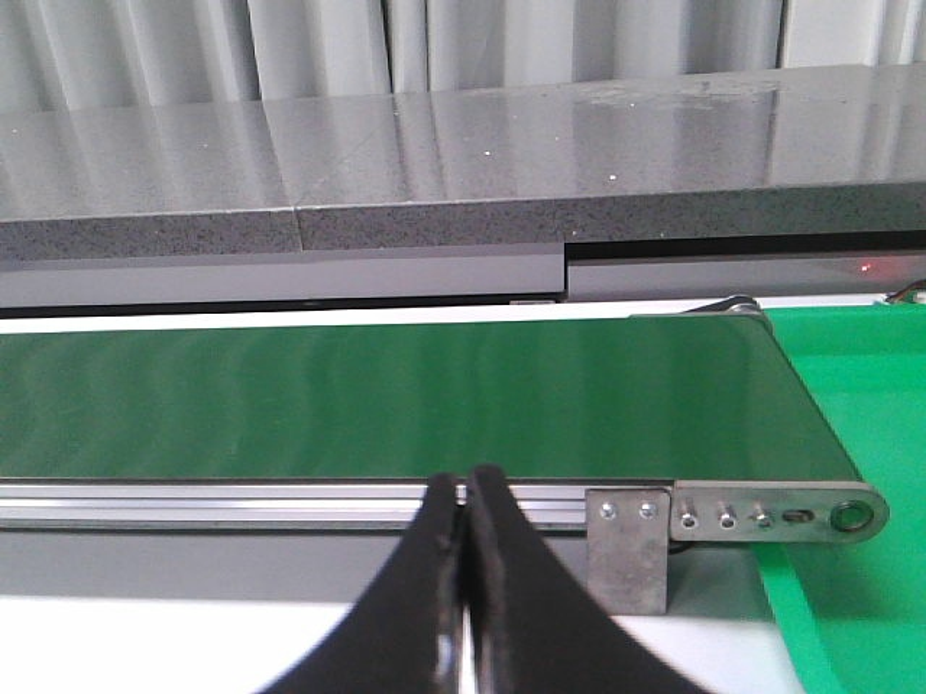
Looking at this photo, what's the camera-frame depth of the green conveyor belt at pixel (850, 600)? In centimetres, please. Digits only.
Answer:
31.3
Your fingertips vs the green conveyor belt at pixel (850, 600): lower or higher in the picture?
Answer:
higher
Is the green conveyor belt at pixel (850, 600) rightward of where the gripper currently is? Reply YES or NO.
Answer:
YES
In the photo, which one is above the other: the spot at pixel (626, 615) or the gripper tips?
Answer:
the gripper tips
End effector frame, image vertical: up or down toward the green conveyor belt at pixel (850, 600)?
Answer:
down
